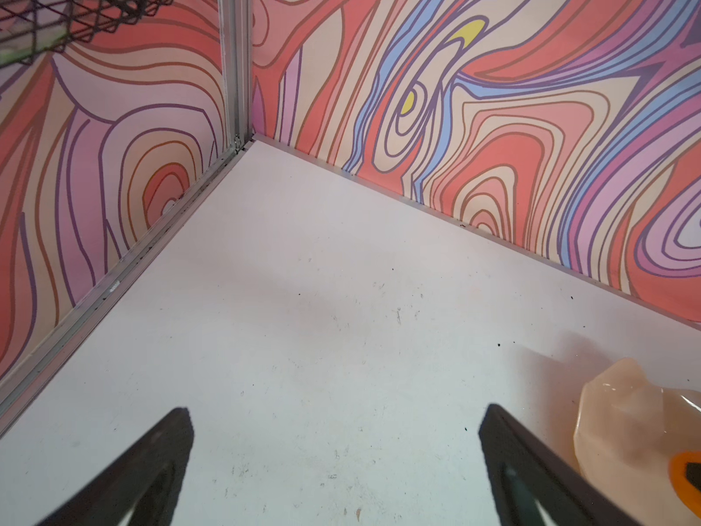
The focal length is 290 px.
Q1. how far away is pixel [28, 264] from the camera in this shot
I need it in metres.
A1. approximately 0.263 metres

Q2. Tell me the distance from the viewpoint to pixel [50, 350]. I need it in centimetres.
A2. approximately 29.7 centimetres

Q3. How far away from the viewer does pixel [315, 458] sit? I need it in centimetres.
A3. approximately 28.5 centimetres

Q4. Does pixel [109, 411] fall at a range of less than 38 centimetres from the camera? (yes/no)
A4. yes

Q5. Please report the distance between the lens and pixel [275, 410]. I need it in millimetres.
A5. approximately 296 millimetres

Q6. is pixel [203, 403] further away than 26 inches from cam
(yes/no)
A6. no

